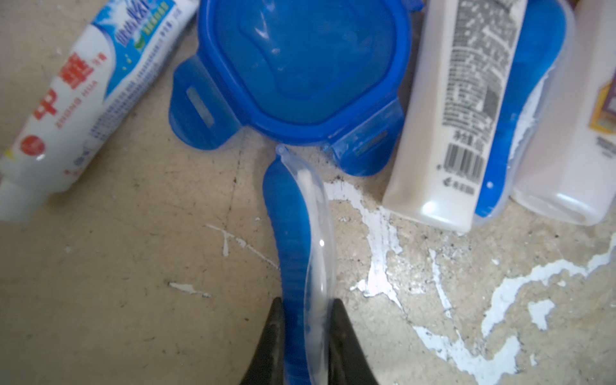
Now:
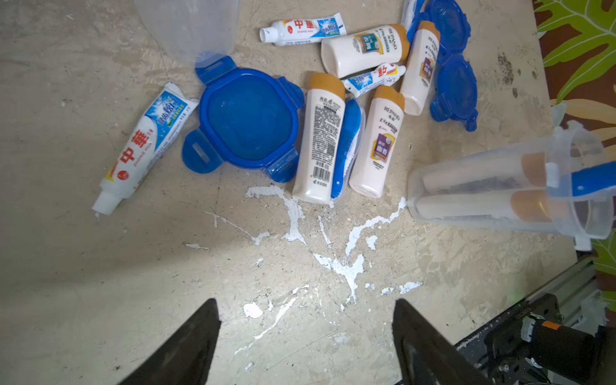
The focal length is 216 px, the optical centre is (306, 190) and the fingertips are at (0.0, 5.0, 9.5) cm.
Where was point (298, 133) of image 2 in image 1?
[406, 66]
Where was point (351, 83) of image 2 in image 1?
out of view
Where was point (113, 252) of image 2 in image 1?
[47, 285]
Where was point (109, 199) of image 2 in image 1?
[13, 195]
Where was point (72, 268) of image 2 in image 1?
out of view
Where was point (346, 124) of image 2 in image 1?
[522, 47]
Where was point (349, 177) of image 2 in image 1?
[517, 173]
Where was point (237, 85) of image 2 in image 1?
out of view
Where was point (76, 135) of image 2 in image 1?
out of view
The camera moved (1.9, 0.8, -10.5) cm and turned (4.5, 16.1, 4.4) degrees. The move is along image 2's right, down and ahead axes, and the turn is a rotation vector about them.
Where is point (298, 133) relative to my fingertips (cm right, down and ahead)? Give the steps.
In image 1: (406, 66)
Lens distortion: small
With the camera's turn undone = (406, 66) rotated by (-4.5, -16.1, -4.4) degrees = (329, 92)
Parallax in y = 92 − 133 = -41 px
Pixels from centre = 92 − 190 = -98 px
Depth = (focal length × move down − pixels from centre × move ahead) ÷ parallax = (216 × 0.8 − (-98) × (-10.5)) ÷ (-41) = (172.8 − 1029) ÷ (-41) = -856.2 ÷ (-41) = 20.9 cm
Right of the camera ≈ -0.8 cm
Down from the camera ≈ -5.1 cm
Offset = (right, down, depth) − fingertips = (-0.8, -5.1, 20.9) − (0.0, 5.0, 9.5) = (-0.8, -10.1, 11.4) cm
Between the fingers? no
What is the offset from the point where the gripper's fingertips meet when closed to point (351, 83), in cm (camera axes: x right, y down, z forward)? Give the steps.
In image 1: out of view, so can't triangulate
Depth by eye ≈ 23.2 cm
Right of the camera ≈ 4.9 cm
Down from the camera ≈ -10.7 cm
Offset = (right, down, depth) − fingertips = (4.9, -10.7, 23.2) − (0.0, 5.0, 9.5) = (4.9, -15.7, 13.7) cm
Between the fingers? no
